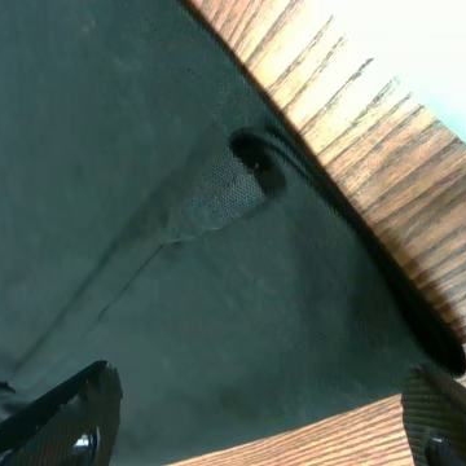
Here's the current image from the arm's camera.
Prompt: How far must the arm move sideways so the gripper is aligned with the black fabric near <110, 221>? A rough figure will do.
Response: Left by 7 centimetres

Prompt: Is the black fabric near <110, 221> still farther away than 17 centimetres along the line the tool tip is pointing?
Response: No

